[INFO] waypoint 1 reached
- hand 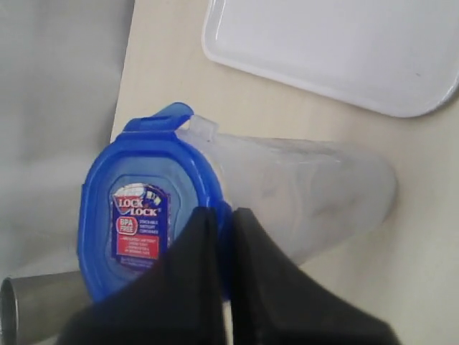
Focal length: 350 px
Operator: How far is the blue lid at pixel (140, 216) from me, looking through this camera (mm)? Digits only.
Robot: 139
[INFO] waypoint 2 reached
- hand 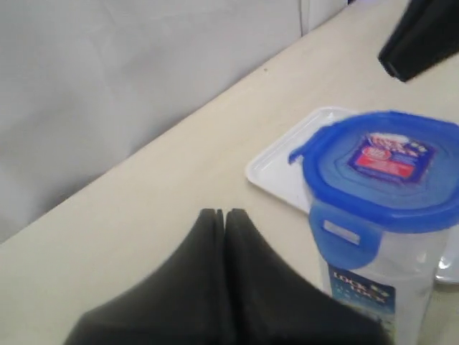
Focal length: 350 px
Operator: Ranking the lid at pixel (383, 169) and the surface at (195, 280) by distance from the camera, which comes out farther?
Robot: lid at pixel (383, 169)
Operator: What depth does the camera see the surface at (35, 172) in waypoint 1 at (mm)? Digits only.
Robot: 530
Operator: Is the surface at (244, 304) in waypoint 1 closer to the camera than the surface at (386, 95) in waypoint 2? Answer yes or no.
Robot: yes
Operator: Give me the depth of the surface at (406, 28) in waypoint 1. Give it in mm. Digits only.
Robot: 233
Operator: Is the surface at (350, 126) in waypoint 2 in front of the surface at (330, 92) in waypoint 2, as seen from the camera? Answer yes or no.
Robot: yes
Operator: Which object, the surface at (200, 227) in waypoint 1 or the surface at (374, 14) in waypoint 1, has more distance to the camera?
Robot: surface at (374, 14) in waypoint 1
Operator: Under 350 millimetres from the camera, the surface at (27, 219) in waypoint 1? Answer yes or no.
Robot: no
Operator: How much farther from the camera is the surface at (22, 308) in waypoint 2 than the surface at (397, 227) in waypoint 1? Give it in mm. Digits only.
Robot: 138
